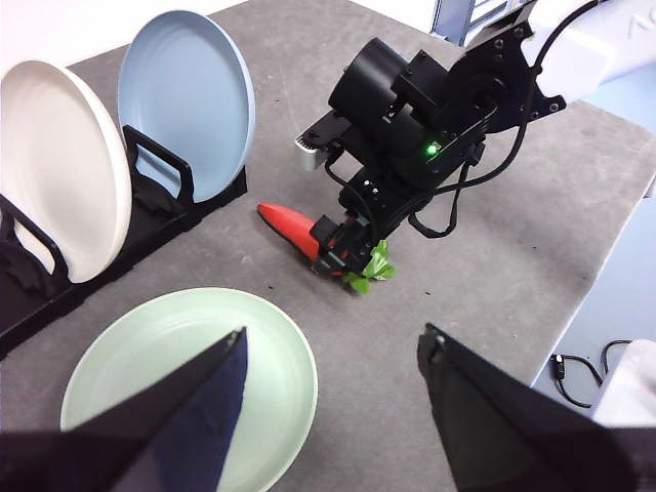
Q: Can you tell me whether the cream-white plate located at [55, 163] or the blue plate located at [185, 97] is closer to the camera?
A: cream-white plate
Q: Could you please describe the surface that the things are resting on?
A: They are on a grey tabletop with a slightly mottled look.
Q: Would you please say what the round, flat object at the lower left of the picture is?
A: A pale green plate.
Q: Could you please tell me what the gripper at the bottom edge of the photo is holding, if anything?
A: Nothing; it's open and empty.
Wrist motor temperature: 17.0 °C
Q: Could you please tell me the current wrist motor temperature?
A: The wrist motor temperature is 17.0 °C.
